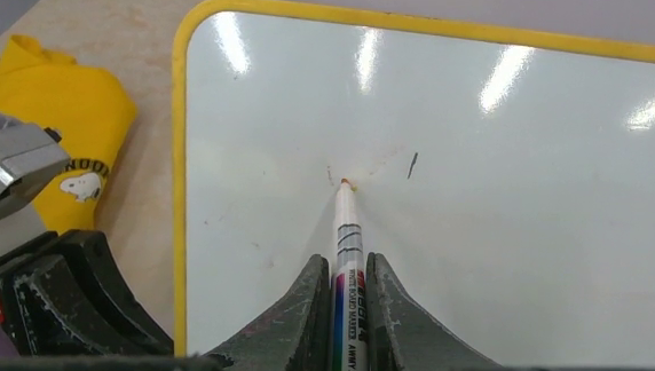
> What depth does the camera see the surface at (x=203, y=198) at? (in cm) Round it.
about 22 cm
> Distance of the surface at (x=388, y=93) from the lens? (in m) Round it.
about 0.19 m
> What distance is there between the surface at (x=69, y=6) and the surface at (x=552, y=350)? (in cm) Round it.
about 67 cm
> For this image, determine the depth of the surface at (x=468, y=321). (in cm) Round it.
about 21 cm
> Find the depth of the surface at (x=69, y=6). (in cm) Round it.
about 64 cm
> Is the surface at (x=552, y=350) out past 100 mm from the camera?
yep
